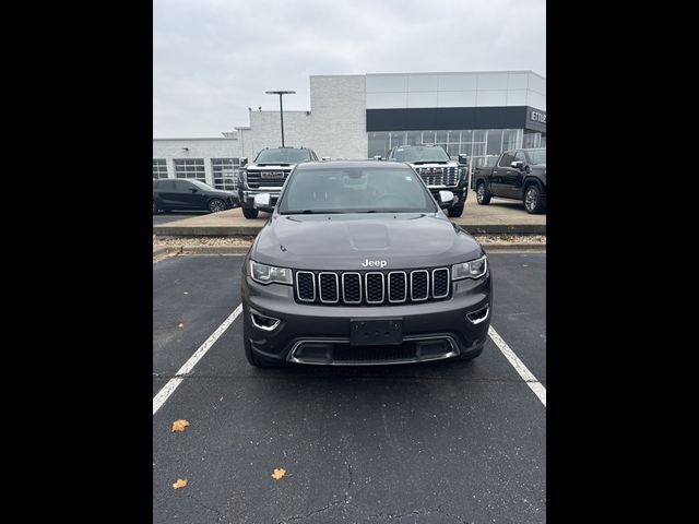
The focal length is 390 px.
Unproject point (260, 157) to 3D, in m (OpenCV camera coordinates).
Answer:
(-2.54, -2.98, 11.22)

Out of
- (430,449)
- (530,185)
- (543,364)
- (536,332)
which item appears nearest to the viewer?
(430,449)

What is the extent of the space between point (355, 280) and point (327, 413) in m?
0.98

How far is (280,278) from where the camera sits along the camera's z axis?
103 inches

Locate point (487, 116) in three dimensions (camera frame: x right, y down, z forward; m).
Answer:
(11.31, -11.93, 32.19)

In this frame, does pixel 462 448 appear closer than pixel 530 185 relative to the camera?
Yes

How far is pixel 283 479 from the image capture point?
7.07 feet

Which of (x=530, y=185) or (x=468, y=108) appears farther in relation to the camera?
(x=468, y=108)

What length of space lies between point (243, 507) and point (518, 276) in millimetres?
5424

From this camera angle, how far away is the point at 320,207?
12.2 ft

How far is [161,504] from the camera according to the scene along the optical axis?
79.0 inches

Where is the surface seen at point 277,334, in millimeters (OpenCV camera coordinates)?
(-460, 468, 2531)

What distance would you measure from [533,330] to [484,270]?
1.77m

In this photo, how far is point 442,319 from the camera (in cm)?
251

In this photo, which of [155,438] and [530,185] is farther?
[530,185]

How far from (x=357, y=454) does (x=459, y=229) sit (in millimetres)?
1964

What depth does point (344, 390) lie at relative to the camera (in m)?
3.00

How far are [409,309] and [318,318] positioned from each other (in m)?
0.58

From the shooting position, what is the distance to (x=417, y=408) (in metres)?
2.76

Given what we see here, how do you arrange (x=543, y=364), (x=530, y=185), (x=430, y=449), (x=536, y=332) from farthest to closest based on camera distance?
(x=530, y=185) → (x=536, y=332) → (x=543, y=364) → (x=430, y=449)

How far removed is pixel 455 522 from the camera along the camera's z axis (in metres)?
1.87

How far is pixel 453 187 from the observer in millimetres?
10000

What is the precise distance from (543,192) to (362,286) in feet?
29.5
